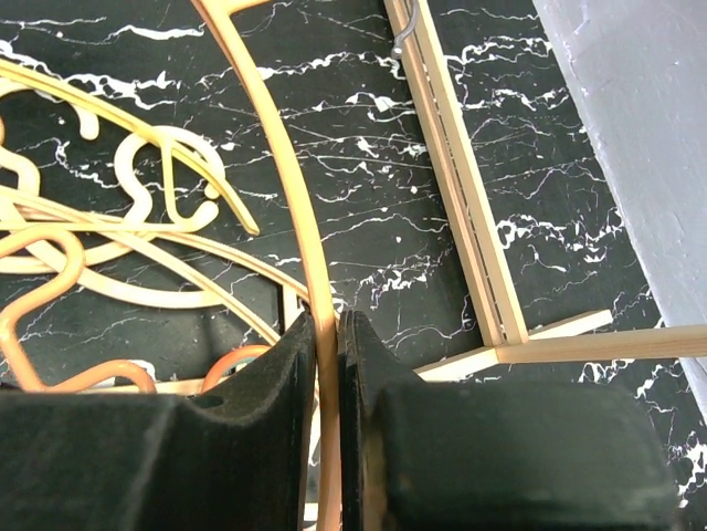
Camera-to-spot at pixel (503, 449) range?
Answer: 0.031 metres
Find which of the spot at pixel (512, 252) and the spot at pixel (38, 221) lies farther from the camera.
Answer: the spot at pixel (512, 252)
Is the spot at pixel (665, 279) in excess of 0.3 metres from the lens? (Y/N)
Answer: Y
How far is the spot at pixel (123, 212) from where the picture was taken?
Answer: 0.272 metres
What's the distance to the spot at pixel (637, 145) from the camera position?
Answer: 0.458 metres
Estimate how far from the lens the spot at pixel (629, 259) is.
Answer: 0.468 metres
